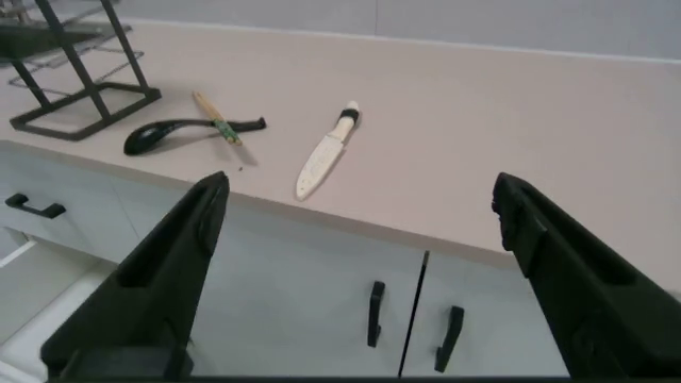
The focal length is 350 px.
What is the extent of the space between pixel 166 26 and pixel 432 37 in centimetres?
65.0

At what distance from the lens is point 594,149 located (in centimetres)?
39.5

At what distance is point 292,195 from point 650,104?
0.546 metres

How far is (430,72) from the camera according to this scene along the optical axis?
0.588 meters

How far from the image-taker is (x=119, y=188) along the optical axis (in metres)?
0.418

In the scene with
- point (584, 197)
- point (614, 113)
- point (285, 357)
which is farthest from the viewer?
point (285, 357)

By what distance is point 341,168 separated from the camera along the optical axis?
1.188 ft

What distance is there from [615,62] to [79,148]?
2.946 feet

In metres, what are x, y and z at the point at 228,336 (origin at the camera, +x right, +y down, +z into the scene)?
(-0.194, 0.255, 0.618)

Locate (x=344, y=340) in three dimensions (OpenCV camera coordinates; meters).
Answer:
(0.010, 0.210, 0.495)

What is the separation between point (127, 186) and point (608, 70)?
0.798m

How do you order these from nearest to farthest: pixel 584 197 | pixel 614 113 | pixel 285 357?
pixel 584 197 → pixel 614 113 → pixel 285 357

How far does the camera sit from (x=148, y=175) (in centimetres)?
36.2

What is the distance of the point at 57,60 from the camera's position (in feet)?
2.079

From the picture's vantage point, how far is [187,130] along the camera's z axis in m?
0.428

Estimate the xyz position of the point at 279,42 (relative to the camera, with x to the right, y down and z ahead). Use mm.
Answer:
(-124, -324, 738)

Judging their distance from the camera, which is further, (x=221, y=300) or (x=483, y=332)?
(x=221, y=300)

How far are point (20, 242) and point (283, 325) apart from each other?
0.572 m

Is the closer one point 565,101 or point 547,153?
point 547,153

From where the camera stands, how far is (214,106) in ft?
1.584

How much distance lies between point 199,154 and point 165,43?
50.1 cm

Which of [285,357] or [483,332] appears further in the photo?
[285,357]

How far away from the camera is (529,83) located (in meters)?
0.559
